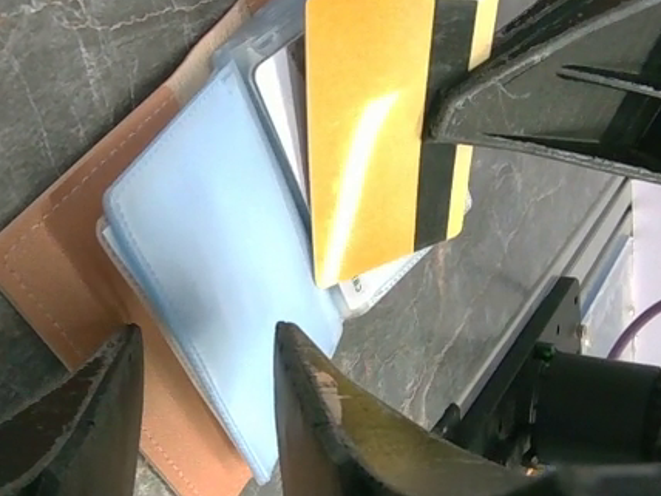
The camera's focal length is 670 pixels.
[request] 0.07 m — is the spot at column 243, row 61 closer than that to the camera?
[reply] No.
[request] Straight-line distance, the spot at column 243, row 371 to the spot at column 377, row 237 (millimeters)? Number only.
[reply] 59
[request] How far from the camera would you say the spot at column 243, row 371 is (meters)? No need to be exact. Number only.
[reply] 0.17
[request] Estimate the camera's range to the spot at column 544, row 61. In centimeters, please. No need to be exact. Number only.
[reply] 19
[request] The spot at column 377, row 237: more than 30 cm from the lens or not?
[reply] No.
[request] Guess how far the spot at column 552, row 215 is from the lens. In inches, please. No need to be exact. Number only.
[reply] 17
